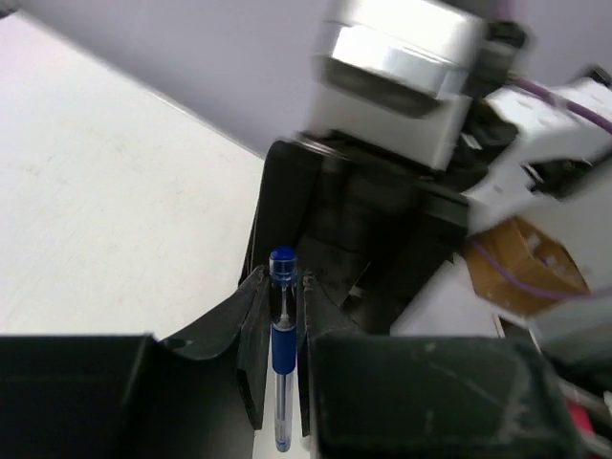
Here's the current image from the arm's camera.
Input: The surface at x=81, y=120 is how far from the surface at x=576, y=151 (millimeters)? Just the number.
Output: 636
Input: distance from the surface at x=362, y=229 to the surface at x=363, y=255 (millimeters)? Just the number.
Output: 17
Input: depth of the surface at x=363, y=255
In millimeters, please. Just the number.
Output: 186
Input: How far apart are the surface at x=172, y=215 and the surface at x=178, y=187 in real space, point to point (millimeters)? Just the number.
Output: 58
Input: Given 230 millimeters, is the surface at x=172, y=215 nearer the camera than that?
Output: No.
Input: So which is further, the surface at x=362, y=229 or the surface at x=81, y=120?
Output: surface at x=81, y=120
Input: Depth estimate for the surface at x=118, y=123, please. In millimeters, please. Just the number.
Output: 593
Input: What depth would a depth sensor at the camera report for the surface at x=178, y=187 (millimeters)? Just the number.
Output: 588
